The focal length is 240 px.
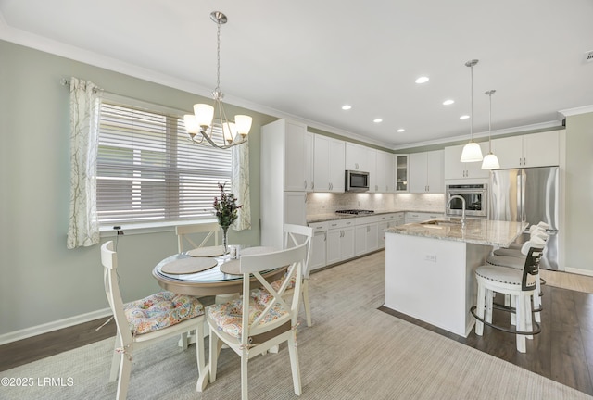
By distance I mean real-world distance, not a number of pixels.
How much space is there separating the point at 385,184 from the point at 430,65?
158 inches

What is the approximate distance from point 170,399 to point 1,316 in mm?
1848

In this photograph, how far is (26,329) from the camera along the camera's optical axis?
216 cm

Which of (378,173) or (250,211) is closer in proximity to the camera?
(250,211)

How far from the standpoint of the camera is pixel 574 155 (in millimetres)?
3895

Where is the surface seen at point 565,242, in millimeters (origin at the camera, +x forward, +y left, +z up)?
(4000, -4572, -716)

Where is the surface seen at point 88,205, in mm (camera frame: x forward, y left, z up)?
(2359, 2084, -51)

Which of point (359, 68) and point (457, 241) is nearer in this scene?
point (457, 241)

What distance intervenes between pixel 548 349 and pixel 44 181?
4.80m

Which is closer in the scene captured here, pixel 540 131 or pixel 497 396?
pixel 497 396

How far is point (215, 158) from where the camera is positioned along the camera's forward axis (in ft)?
11.1

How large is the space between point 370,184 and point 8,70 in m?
5.73

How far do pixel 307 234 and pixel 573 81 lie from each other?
12.2ft

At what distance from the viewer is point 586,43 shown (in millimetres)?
2143

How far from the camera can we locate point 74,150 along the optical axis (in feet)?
7.50

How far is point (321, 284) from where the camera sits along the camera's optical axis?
3.52 meters

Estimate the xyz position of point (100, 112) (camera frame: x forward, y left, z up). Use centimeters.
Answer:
(246, 205, 91)

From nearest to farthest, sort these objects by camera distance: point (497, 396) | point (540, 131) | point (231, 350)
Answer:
1. point (497, 396)
2. point (231, 350)
3. point (540, 131)

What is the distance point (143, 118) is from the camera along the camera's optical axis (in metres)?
2.76

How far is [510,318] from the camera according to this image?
100 inches

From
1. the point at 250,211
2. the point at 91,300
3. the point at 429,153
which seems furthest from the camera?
the point at 429,153

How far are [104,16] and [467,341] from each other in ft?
13.8

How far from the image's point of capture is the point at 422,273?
2.53 metres
